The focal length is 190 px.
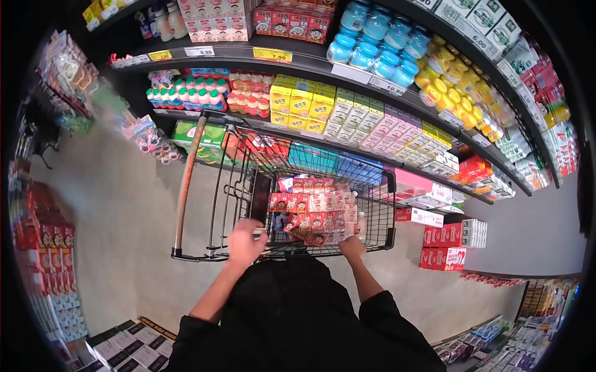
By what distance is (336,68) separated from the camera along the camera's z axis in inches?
14.28

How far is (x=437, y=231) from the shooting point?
1.187m

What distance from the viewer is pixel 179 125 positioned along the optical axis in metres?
0.863

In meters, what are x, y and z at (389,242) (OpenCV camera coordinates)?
(0.338, 0.203, 0.652)

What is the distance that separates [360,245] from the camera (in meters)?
0.583

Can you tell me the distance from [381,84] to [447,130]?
242 mm

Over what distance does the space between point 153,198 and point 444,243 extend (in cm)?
221.0

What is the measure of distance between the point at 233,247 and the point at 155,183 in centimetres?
125.8

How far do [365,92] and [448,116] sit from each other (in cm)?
24.5

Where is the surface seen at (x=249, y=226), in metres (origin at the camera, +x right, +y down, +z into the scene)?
(-0.122, 0.089, 0.442)

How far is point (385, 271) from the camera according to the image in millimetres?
1258

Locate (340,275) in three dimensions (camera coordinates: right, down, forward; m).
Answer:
(0.284, 0.610, 1.225)

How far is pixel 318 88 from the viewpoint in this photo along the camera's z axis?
1.730 ft

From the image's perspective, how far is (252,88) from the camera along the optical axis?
0.616 metres

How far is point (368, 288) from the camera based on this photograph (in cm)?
42.2

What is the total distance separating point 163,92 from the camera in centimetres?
56.5
